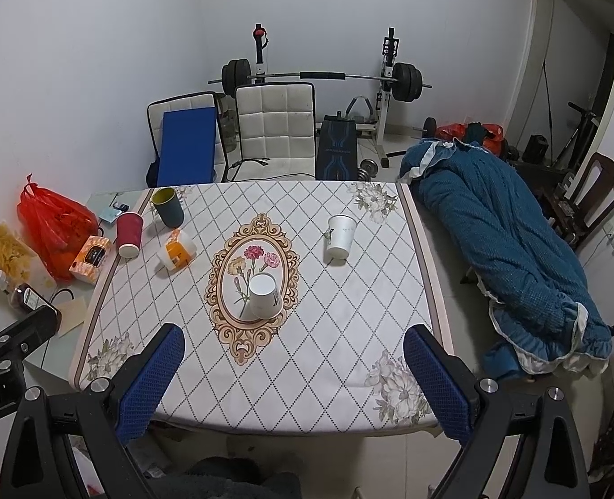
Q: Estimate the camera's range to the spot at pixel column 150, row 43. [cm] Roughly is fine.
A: 105
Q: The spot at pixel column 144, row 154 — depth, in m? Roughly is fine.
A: 1.26
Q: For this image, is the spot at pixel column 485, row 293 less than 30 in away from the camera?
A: no
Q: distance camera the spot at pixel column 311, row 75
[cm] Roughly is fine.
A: 169
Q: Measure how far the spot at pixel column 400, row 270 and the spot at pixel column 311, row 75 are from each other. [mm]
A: 1663
